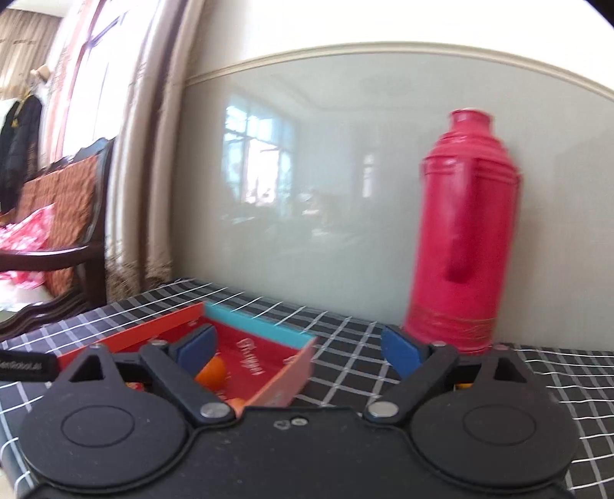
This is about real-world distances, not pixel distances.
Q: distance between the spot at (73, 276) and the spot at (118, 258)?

Approximately 23.0 cm

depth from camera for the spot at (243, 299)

Approximately 55.4 cm

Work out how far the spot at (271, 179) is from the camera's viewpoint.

Approximately 57.0 cm

